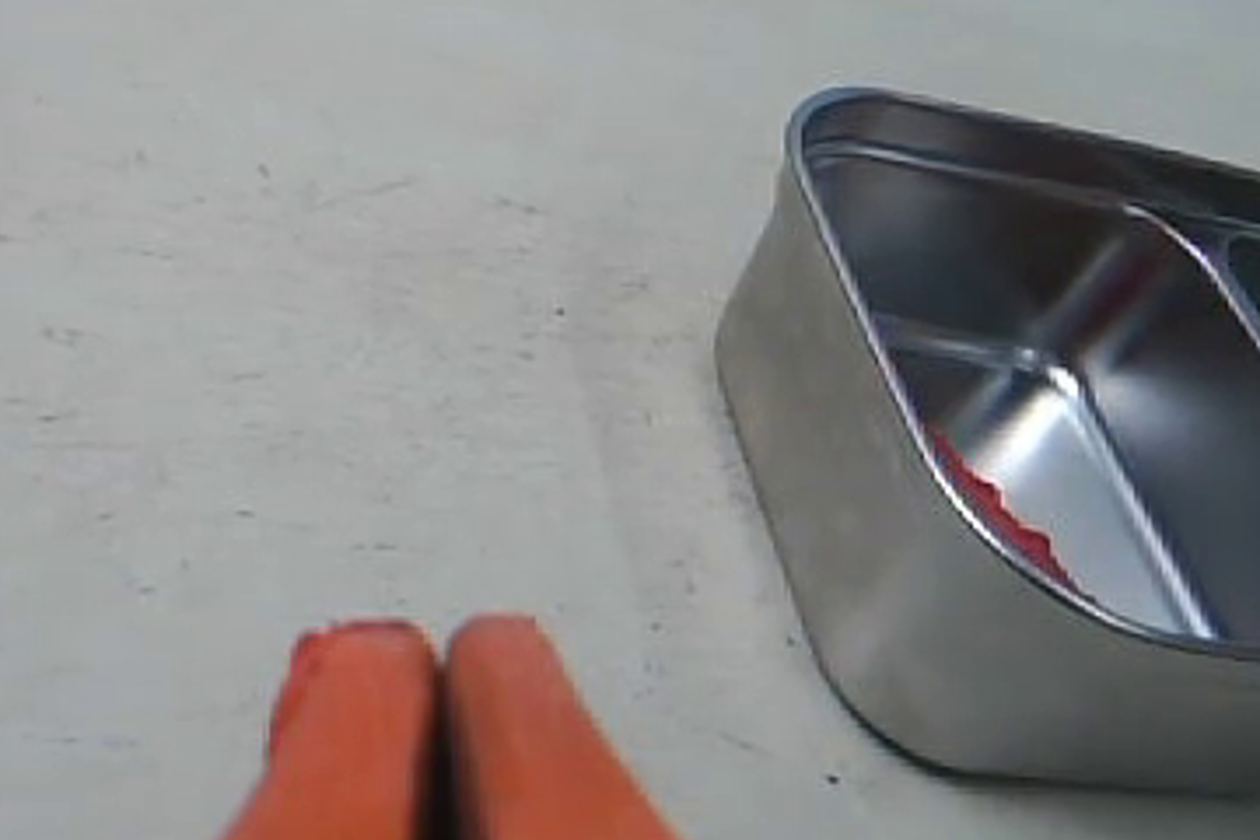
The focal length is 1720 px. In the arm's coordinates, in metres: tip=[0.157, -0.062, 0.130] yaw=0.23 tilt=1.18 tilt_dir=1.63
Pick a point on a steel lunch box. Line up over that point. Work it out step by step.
Steel lunch box: at (845, 358)
Where the gripper would land: below the picture
Error right in the picture ≈ 0.118 m
Error up in the picture ≈ 0.155 m
Picture right, in the arm's axes = (cos(yaw), sin(yaw)) = (cos(0.23), sin(0.23)) = (0.974, 0.228)
Picture up, in the arm's axes = (-sin(yaw), cos(yaw)) = (-0.228, 0.974)
Move = error right × picture right + error up × picture up = 0.118 × (0.974, 0.228) + 0.155 × (-0.228, 0.974) = (0.080, 0.178) m
New position = tip + move = (0.157, -0.062) + (0.080, 0.178) = (0.237, 0.116) m
Length of the move = √(0.080² + 0.178²) = 0.195 m
Lined up before moving (within 0.02 m)? 0.195 ≥ 0.02, so no
